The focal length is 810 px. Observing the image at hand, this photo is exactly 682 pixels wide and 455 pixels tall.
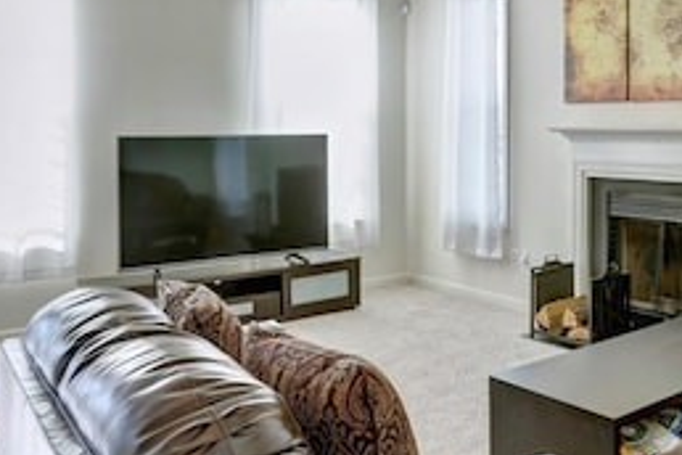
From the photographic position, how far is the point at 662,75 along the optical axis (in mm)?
4515

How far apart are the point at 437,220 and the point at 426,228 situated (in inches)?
6.5

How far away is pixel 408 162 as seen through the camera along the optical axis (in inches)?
268

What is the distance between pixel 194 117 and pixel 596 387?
3830 mm

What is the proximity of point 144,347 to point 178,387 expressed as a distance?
9.6 inches

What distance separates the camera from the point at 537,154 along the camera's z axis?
5563 mm

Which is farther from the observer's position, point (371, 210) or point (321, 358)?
point (371, 210)

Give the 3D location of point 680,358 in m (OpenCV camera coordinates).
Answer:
(1.30, 0.51, 3.01)

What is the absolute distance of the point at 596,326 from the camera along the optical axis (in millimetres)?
4527

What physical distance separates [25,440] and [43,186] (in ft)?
11.9

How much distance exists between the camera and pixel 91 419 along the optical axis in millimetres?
1576

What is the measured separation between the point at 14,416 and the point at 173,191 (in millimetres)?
3443

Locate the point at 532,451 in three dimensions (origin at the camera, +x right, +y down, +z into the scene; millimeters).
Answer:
(662, 756, 2816)

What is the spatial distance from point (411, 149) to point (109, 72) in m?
2.38

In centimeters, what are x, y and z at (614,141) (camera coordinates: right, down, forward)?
(169, -52, 482)

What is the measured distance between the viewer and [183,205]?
18.1 feet

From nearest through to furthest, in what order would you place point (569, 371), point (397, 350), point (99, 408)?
1. point (99, 408)
2. point (569, 371)
3. point (397, 350)

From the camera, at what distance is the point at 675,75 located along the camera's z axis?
443 centimetres

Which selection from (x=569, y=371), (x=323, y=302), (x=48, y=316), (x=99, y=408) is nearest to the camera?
(x=99, y=408)

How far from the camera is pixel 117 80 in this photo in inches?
220

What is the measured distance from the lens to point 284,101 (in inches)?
240

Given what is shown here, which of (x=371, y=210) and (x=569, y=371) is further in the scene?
(x=371, y=210)

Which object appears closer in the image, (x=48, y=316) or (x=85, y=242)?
(x=48, y=316)
